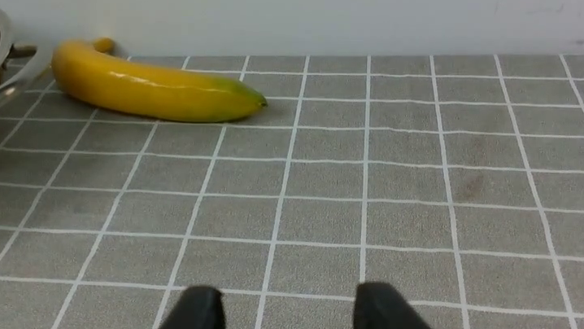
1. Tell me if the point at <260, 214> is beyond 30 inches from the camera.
no
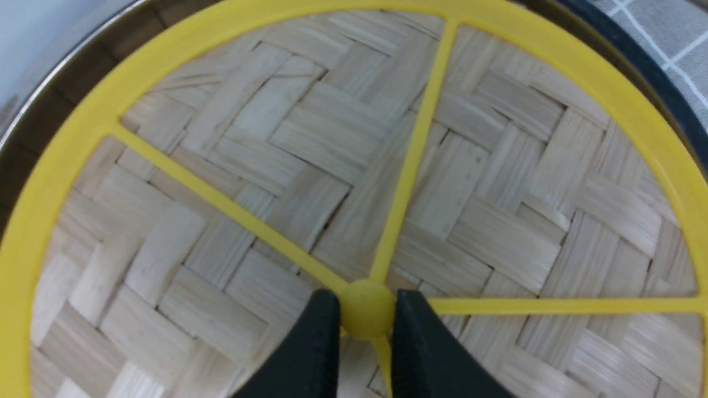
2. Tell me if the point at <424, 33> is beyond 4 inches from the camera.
yes
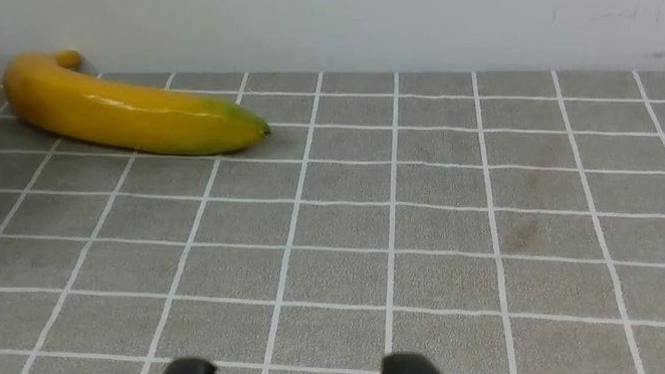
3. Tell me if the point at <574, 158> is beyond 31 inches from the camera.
no
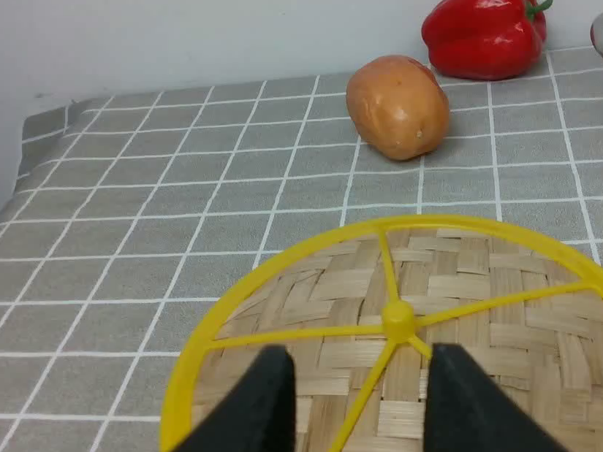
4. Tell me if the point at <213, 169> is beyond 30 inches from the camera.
no
